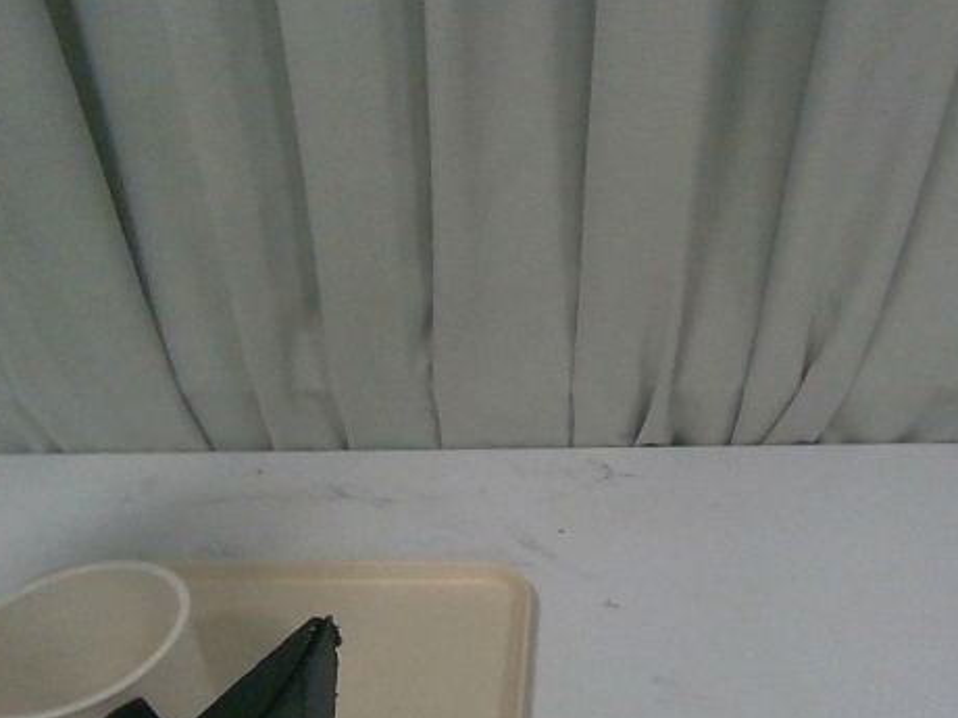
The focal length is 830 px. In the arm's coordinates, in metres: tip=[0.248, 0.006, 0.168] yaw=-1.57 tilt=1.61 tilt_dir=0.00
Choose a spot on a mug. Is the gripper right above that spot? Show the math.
Mug: pixel (119, 691)
Where the gripper would land: below the image
Gap right in the image: about -0.187 m
Gap up in the image: about 0.156 m
Image right, in the arm's axes = (cos(yaw), sin(yaw)) = (cos(-1.57), sin(-1.57)) = (0.001, -1.000)
Image up, in the arm's axes = (-sin(yaw), cos(yaw)) = (1.000, 0.001)
Move = gap right * image right + gap up * image up = -0.187 * (0.001, -1.000) + 0.156 * (1.000, 0.001) = (0.156, 0.187) m
Goal = tip + move = (0.248, 0.006) + (0.156, 0.187) = (0.404, 0.193) m
Distance to move = sqrt(0.156^2 + 0.187^2) = 0.244 m
Lined up (within 0.02 m)? 0.244 >= 0.02, so no
